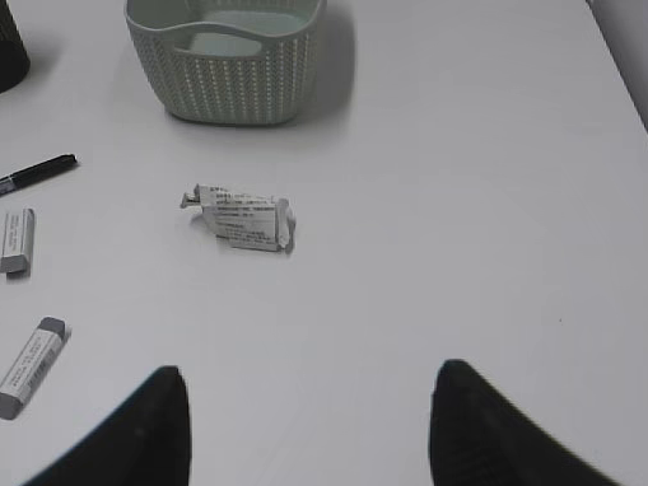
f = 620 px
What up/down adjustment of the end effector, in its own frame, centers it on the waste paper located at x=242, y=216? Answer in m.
Down by 0.063 m
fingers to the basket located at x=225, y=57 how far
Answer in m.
~0.399 m
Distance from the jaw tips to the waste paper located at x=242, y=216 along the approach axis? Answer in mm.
~308 mm
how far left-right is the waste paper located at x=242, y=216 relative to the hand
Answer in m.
Left by 0.043 m
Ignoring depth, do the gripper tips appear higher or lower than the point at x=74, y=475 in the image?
Higher
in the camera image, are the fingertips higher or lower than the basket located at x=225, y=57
Lower
